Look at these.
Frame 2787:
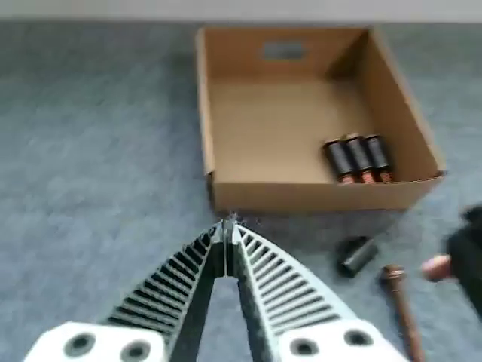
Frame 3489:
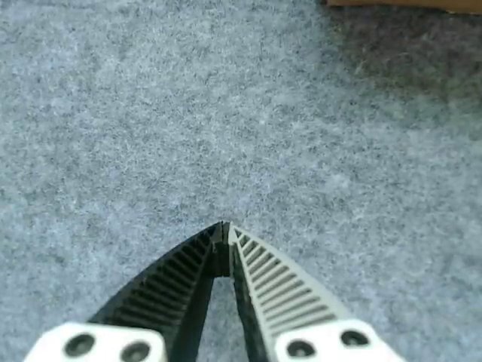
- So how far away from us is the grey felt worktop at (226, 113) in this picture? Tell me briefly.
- It's about 13.0 cm away.
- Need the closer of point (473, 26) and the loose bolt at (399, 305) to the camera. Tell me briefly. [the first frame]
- The loose bolt at (399, 305) is nearer.
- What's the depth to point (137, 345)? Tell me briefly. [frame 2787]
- I'd say 7.0 cm.
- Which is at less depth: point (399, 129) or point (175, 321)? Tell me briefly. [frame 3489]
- Closer: point (175, 321)
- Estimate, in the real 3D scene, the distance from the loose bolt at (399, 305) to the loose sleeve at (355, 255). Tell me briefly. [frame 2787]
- Roughly 4.7 cm.
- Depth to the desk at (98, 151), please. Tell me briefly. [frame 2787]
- Roughly 30.9 cm.
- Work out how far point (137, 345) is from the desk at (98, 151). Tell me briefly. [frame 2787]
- It comes to 26.6 cm.
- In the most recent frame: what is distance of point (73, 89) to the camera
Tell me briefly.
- Close to 13.5 cm.
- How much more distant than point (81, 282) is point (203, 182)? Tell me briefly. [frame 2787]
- Depth difference is 4.5 cm.
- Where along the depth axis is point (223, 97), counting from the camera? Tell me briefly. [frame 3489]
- Close to 13.1 cm.
